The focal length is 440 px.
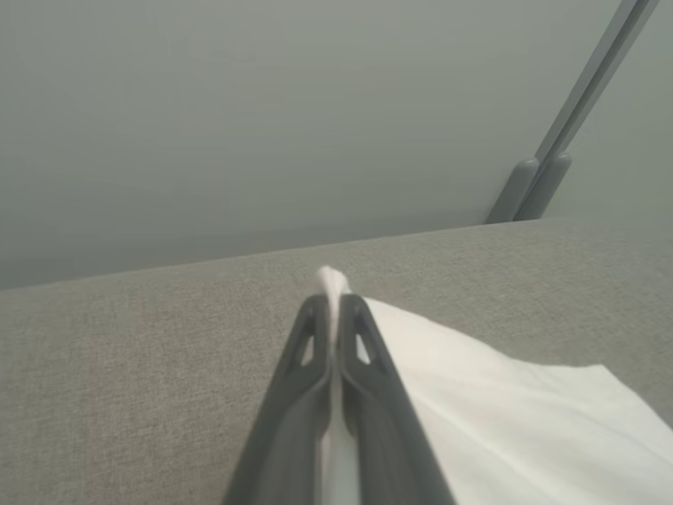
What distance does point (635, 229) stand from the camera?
31.3cm

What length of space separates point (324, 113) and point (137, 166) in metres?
0.193

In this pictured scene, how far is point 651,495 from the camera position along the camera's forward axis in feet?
0.508

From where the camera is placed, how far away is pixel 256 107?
0.430 m

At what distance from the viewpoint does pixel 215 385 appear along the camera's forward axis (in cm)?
16.4

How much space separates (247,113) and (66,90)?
0.496 ft

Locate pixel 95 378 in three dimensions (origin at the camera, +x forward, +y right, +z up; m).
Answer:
(0.160, -0.090, -0.047)

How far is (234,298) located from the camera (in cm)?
20.5

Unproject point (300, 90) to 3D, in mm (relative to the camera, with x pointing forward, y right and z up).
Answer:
(434, -34, 157)

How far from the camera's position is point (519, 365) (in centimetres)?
19.3

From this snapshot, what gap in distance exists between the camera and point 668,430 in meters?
0.177

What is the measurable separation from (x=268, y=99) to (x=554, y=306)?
1.056 ft

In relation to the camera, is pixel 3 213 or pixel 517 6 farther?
pixel 517 6

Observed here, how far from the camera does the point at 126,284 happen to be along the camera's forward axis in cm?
20.7

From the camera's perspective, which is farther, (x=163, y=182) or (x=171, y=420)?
(x=163, y=182)

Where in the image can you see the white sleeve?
[538,452]

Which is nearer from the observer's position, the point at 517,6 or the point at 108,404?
the point at 108,404

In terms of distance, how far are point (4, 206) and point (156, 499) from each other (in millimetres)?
394
